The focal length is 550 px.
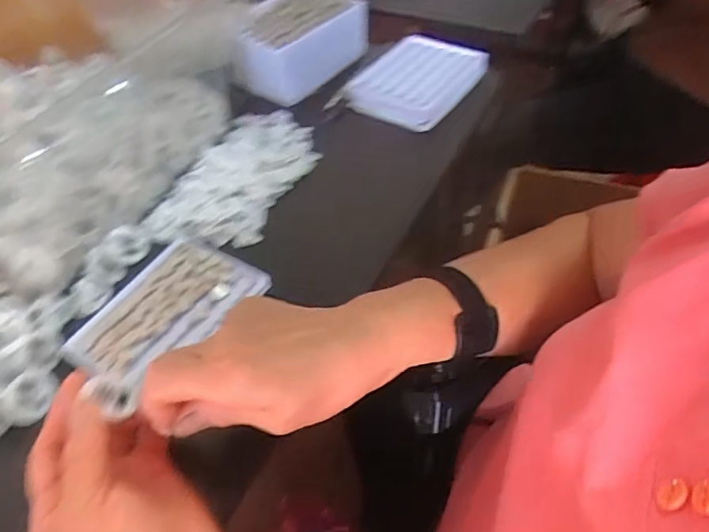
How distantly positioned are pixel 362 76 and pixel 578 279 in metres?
0.35

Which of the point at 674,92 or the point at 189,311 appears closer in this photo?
the point at 189,311

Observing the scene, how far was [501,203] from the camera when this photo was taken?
0.74 meters

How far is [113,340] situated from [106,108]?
0.21 m

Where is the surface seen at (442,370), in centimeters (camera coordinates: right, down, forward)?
(5.9, 6.9, 36.9)

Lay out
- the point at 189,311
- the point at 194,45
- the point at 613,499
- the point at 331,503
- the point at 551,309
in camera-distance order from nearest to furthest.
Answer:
the point at 613,499
the point at 551,309
the point at 189,311
the point at 194,45
the point at 331,503

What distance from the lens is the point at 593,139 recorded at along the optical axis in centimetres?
101.1

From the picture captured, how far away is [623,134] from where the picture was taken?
40.08 inches

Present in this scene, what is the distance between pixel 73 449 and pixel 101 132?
0.975 feet

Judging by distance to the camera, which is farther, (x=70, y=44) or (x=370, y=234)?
(x=70, y=44)

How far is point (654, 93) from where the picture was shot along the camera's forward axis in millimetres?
998

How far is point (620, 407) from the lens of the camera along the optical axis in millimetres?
239

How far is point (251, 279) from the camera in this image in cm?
44.0

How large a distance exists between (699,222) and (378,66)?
43.6 cm

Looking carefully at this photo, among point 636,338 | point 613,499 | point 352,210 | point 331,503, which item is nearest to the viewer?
point 613,499

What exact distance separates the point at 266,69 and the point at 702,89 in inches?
31.68

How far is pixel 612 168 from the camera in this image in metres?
1.05

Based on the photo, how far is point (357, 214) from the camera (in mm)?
533

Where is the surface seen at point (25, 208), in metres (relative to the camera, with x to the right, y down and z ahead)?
(-0.283, -0.049, 0.476)

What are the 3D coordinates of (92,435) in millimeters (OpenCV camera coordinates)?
(-146, 94, 307)

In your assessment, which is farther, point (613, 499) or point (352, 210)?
point (352, 210)

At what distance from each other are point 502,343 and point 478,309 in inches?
1.18

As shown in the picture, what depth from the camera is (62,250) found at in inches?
17.60
